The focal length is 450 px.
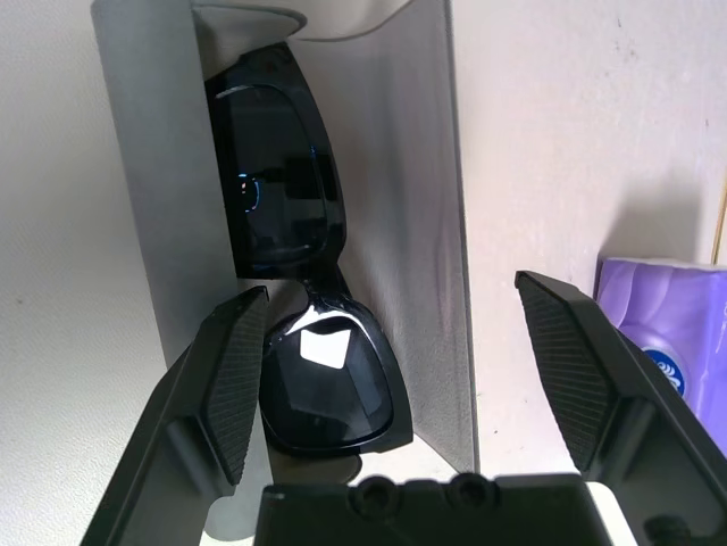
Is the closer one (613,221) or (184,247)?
(184,247)

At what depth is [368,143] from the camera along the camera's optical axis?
0.160 meters

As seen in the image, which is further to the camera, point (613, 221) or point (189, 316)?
point (613, 221)

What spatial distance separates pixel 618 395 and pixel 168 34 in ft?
0.398

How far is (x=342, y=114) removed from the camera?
0.155m

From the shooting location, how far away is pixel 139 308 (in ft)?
0.426

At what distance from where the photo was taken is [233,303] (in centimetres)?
11.3

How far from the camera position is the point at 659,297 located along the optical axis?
208 millimetres

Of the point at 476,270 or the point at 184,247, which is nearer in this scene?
the point at 184,247

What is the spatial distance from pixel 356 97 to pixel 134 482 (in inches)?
5.23

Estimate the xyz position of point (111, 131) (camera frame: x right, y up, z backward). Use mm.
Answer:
(-68, 39, -121)

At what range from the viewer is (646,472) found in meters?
0.076

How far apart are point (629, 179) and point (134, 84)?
0.234 meters

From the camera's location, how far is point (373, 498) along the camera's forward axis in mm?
63

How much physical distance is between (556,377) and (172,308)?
9.5 cm

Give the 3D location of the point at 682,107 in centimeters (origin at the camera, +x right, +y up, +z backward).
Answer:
(18.1, 9.3, -24.7)

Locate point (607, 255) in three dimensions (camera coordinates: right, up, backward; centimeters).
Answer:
(12.9, 0.9, -23.1)

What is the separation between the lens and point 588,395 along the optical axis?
8.6cm

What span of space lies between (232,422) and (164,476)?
19 millimetres

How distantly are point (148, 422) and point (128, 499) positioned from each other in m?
0.016

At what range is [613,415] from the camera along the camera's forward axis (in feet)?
0.256
